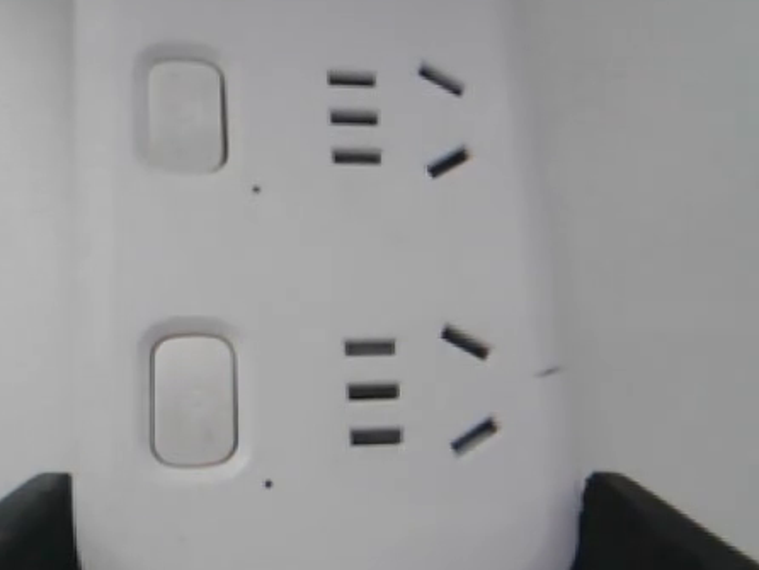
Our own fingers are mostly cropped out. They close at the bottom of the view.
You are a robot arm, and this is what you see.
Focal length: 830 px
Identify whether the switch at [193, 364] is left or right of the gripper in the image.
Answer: Left
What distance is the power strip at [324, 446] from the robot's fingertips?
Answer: About 20 mm
